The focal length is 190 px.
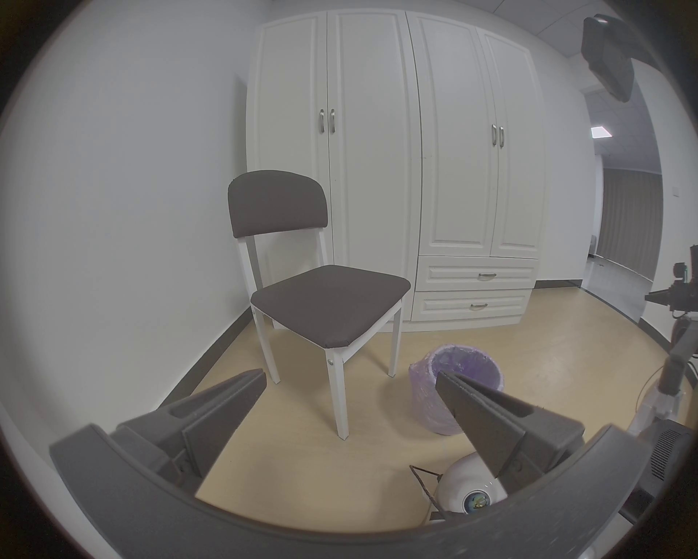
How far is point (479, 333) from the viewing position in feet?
3.10

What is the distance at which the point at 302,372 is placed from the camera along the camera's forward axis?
777 mm

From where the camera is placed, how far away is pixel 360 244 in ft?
2.80

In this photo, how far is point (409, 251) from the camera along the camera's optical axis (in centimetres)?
84.8

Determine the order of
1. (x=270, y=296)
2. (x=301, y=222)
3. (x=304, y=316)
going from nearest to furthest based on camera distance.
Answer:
(x=304, y=316) < (x=270, y=296) < (x=301, y=222)

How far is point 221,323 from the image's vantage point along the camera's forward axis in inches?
34.48

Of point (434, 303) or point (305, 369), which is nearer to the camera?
point (305, 369)

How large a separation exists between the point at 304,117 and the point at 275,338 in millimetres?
1115

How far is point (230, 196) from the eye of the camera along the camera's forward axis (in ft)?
1.48

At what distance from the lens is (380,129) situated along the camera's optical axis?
65.8 cm

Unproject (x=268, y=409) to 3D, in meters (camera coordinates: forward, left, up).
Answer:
(0.588, 0.302, -0.482)

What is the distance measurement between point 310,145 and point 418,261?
71.9 centimetres

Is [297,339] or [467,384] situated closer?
[467,384]

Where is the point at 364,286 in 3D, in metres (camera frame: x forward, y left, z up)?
(0.544, -0.046, -0.018)

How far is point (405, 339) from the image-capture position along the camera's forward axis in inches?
38.26

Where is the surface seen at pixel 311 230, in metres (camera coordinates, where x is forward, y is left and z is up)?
(0.836, 0.171, 0.229)

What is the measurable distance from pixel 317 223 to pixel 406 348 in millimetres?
725

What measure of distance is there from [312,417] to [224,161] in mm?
1310

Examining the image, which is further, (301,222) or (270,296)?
(301,222)

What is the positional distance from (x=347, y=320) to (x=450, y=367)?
0.44m

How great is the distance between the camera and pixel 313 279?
61.8cm

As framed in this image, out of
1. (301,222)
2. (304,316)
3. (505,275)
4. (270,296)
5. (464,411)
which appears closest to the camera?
(464,411)

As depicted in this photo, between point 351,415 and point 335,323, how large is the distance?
44.1cm
